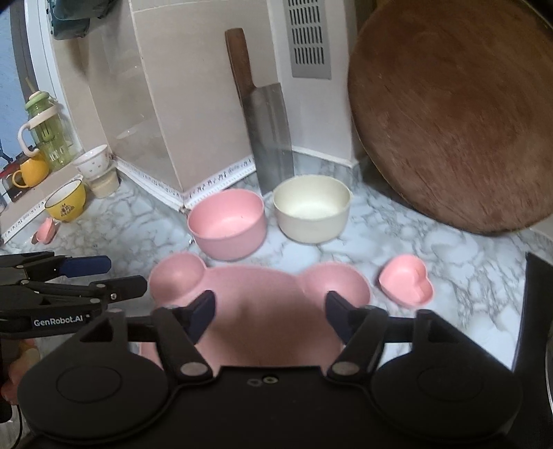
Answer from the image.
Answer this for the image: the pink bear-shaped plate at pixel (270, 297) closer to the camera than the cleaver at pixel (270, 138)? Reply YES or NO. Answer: YES.
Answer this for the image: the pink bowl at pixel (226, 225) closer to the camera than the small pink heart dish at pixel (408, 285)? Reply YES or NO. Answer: NO.
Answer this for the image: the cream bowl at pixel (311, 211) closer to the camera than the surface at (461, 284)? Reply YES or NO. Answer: NO.
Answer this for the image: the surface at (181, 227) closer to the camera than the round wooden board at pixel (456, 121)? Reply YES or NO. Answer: NO.
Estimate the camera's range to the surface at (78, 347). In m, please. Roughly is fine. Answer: I'd estimate 0.05m.
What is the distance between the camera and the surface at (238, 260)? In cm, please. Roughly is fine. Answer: Its depth is about 36cm.
